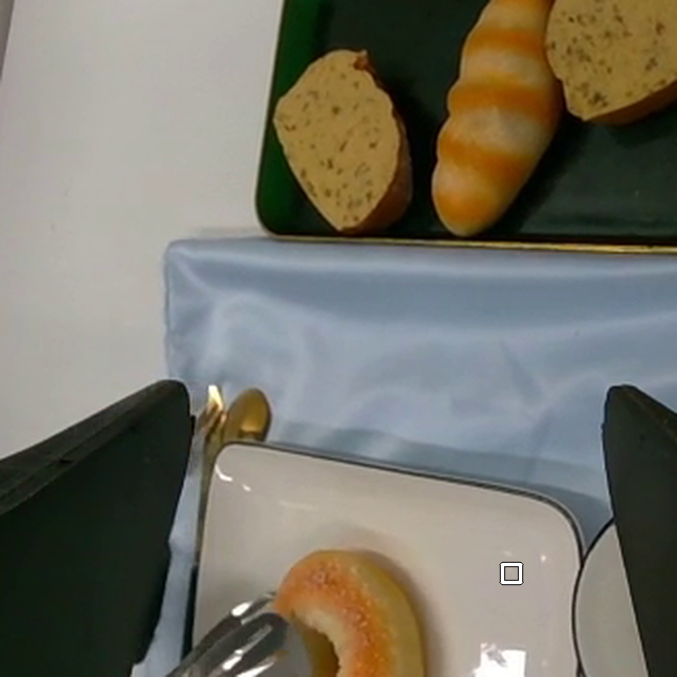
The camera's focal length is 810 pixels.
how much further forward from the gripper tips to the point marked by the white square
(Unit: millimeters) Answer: Around 59mm.
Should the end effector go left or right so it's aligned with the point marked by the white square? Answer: Right.
